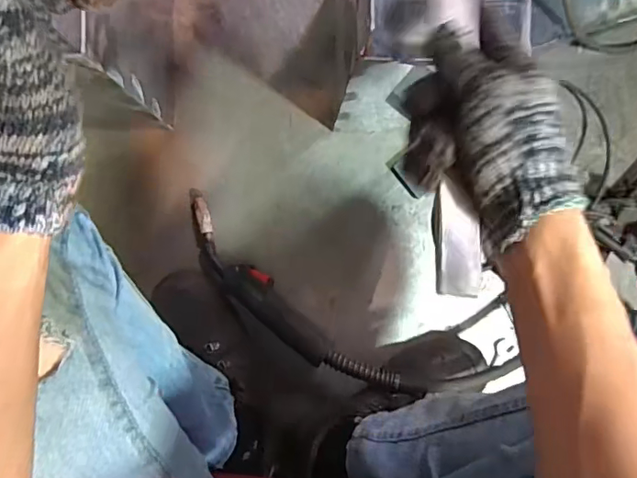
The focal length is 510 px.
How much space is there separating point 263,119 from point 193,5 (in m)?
0.185

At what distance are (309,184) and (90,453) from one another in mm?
470

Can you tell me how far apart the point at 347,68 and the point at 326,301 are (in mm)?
333

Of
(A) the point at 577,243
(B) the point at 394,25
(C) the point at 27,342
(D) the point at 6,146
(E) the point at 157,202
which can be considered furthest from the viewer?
(E) the point at 157,202

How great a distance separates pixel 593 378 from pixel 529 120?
152mm

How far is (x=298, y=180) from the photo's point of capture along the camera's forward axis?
0.732 m

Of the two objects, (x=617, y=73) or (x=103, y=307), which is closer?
(x=103, y=307)

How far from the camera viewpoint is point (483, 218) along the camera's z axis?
12.97 inches

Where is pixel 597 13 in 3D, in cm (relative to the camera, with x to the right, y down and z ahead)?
(38.0, -30.6, 69.9)

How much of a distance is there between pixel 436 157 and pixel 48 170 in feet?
0.722

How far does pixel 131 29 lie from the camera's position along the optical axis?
707mm

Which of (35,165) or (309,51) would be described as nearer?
(35,165)

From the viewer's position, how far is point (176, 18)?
719mm

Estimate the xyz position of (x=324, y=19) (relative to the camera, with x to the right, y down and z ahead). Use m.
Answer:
(0.008, -0.308, 0.722)

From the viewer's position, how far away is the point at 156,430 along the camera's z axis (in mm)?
383

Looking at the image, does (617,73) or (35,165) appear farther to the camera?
(617,73)

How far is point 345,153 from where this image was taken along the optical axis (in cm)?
72.6

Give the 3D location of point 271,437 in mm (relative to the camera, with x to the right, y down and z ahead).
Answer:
(-66, 276, 718)

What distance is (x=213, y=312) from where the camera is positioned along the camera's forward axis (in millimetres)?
675

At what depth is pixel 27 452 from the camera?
28.1cm

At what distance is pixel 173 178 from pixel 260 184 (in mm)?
120

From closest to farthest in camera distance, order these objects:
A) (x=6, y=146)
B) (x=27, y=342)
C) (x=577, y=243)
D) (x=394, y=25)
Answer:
(x=6, y=146) → (x=27, y=342) → (x=577, y=243) → (x=394, y=25)

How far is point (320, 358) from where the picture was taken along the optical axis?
0.670 metres
